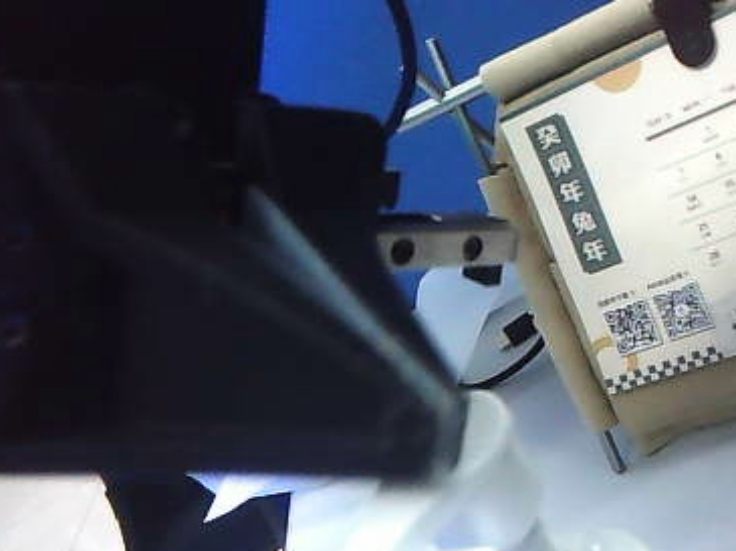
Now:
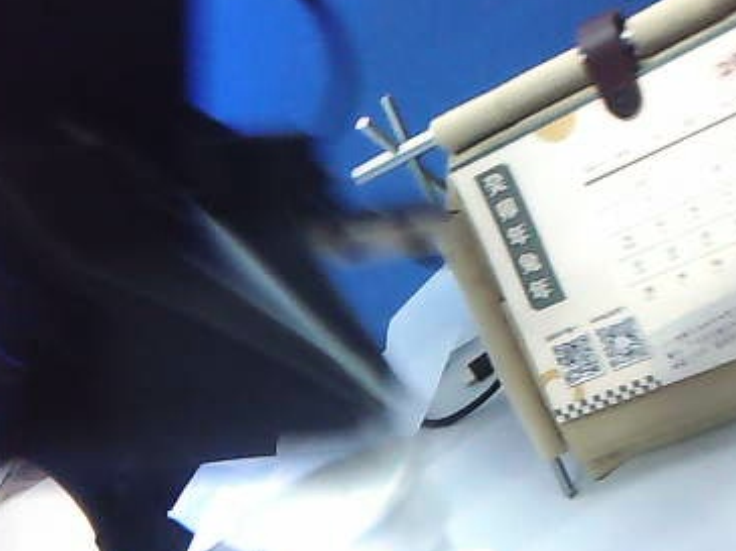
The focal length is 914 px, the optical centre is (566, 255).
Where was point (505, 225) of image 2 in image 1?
[557, 180]
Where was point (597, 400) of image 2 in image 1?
[653, 371]
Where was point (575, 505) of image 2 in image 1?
[624, 482]
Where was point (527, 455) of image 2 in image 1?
[572, 427]
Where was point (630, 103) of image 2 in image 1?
[701, 51]
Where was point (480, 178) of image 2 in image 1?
[533, 129]
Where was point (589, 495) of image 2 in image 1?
[639, 472]
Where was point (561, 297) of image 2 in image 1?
[616, 260]
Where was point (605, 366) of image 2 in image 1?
[663, 335]
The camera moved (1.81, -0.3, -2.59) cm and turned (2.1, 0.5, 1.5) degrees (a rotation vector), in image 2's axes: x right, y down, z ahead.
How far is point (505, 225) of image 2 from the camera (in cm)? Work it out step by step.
In image 1: (557, 180)
Lens distortion: small
With the camera's turn undone = (557, 180) rotated by (-2.1, -0.5, -1.5) degrees = (548, 214)
Parallax in x = 548 - 505 = 43 px
Pixels from centre = 548 - 566 = -18 px
Depth = (focal length · move right - pixels from centre · move ahead) / parallax = (914 · 1.81 - (-18) · (-2.59)) / 43 = (1654.34 - 46.62) / 43 = 1607.72 / 43 = 37.4 cm
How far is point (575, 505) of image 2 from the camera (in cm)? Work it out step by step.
In image 1: (624, 482)
Lens distortion: small
With the camera's turn undone = (624, 482) rotated by (-2.1, -0.5, -1.5) degrees = (623, 516)
Parallax in x = 623 - 575 = 48 px
Pixels from centre = 623 - 566 = 57 px
Depth = (focal length · move right - pixels from centre · move ahead) / parallax = (914 · 1.81 - 57 · (-2.59)) / 48 = (1654.34 - (-147.63)) / 48 = 1801.97 / 48 = 37.5 cm
